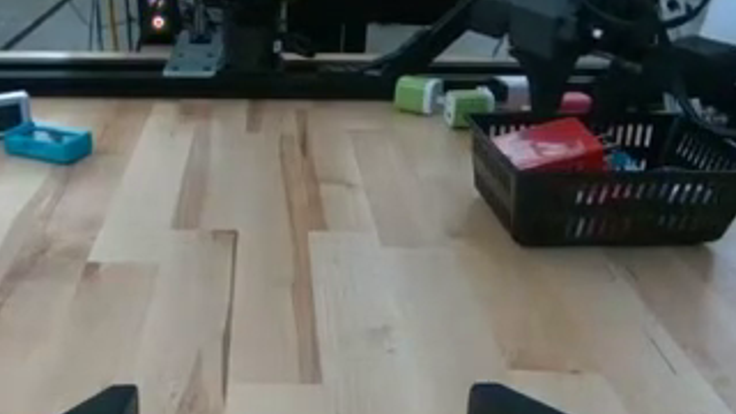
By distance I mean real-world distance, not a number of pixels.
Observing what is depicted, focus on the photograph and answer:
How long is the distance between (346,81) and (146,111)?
0.189 meters

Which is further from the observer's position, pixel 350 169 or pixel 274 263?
pixel 350 169

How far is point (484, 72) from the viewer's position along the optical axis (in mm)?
775

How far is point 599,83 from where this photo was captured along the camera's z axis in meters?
0.558

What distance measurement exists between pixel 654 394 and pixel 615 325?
58mm

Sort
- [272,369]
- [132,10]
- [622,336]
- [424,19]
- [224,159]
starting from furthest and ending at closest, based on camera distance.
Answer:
1. [132,10]
2. [424,19]
3. [224,159]
4. [622,336]
5. [272,369]

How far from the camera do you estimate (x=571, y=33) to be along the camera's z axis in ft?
1.651

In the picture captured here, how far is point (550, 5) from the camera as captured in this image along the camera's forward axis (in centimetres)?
51.2

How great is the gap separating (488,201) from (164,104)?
0.314 meters

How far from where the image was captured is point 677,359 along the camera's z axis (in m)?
0.370

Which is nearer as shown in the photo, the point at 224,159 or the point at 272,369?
the point at 272,369

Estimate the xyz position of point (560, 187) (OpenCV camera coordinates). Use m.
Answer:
(0.108, -0.010, 0.457)

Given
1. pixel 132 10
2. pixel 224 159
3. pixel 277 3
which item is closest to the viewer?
pixel 224 159

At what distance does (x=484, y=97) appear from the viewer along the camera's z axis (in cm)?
66.9

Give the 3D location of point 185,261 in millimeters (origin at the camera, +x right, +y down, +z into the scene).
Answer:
(-104, 30, 412)

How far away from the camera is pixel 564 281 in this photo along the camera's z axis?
1.423ft

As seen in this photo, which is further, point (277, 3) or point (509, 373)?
point (277, 3)

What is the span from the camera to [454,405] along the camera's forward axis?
32.1cm

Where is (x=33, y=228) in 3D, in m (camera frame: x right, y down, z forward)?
(-0.204, 0.012, 0.429)

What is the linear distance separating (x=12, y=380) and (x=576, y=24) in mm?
394

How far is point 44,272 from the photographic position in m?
0.384

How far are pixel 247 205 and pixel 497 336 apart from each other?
193 millimetres

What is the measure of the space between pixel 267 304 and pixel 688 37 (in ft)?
1.118
